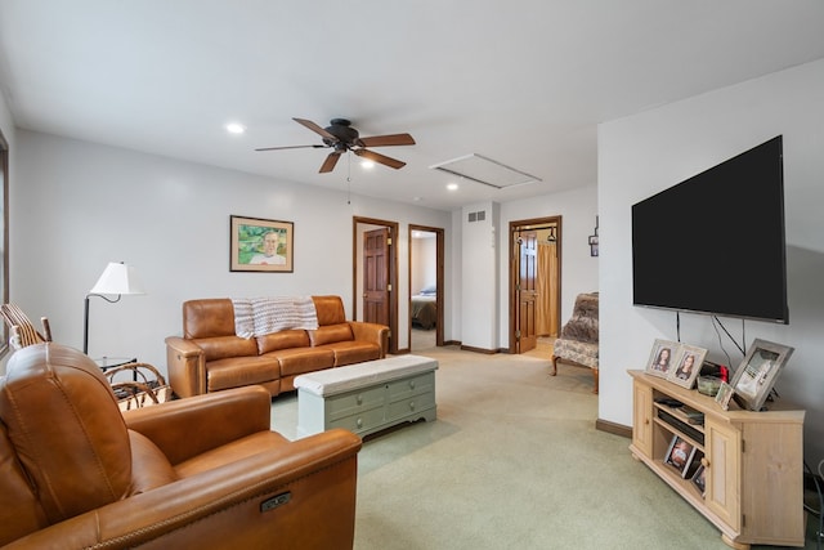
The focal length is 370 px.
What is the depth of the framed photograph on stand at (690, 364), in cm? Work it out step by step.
Edges: (694, 346), (680, 386)
Real size ≈ 24.8 cm
Size in the image = √((694 − 680)² + (386 − 346)²) = 42 px
Distance = focal length × real size / size in the image = 370 × 24.8 / 42 = 218.5 cm
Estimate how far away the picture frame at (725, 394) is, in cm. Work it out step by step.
Edges: (729, 384), (721, 408)
Real size ≈ 12.2 cm
Size in the image = √((729 − 721)² + (408 − 384)²) = 25 px
Distance = focal length × real size / size in the image = 370 × 12.2 / 25 = 180.6 cm
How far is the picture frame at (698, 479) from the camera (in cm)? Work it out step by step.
Edges: (702, 465), (700, 495)
Real size ≈ 16.0 cm
Size in the image = √((702 − 700)² + (495 − 465)²) = 30 px
Distance = focal length × real size / size in the image = 370 × 16.0 / 30 = 197.3 cm
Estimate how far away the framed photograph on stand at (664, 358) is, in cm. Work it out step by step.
Edges: (667, 340), (656, 376)
Real size ≈ 23.9 cm
Size in the image = √((667 − 656)² + (376 − 340)²) = 38 px
Distance = focal length × real size / size in the image = 370 × 23.9 / 38 = 232.7 cm
